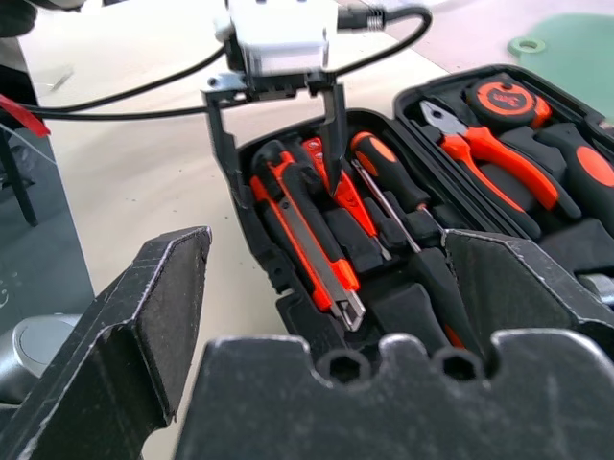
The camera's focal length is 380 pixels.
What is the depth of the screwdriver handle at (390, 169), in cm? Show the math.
Physical span ≈ 2.2 cm
Opposite edges: (378, 181), (399, 161)
Span in pixels = √((399 - 378)² + (181 - 161)²) = 29 px
Distance from the camera = focal length × physical span / span in pixels = 380 × 2.2 / 29 = 28.8 cm
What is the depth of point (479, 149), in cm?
29.2
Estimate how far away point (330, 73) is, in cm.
22.9
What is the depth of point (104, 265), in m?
0.276
